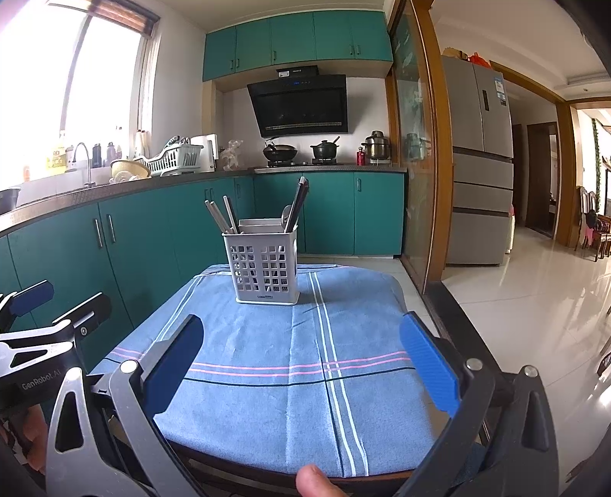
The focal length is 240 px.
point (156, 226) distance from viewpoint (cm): 85
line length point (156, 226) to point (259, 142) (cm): 175
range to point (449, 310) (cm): 117
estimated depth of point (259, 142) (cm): 227
